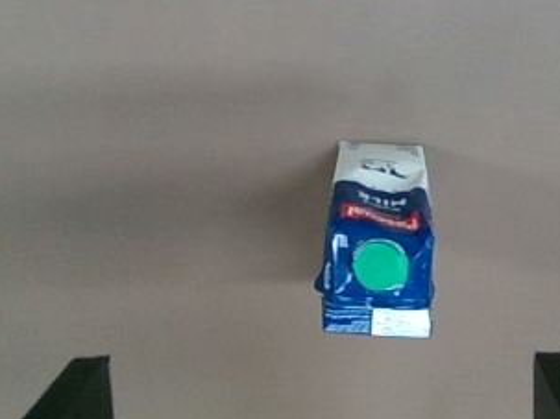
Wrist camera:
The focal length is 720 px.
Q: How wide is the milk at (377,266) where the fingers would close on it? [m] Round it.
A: 0.07 meters
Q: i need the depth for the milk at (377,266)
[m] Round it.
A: 0.46 meters
